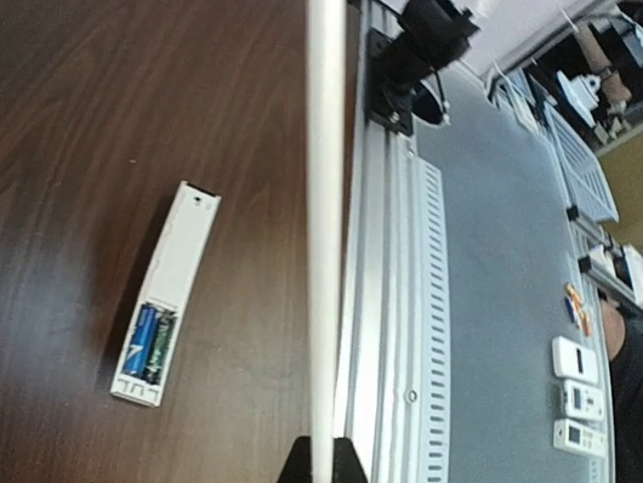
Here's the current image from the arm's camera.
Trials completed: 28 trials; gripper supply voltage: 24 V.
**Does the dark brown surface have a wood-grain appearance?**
Yes, the dark brown surface has a wood-grain appearance.

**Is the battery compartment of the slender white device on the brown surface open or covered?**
The battery compartment is open.

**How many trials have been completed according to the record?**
According to the record, 28 trials have been completed.

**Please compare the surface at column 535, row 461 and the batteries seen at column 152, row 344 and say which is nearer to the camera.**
the batteries seen at column 152, row 344

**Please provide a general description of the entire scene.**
The view shows a dark brown wood-grain surface on the left and a grey surface on the right, separated by pale metal rails and a perforated strip. A slender white device lies on the brown surface, while several small white devices and assorted items are located along the right side. A long pale rod extends vertically through the foreground.

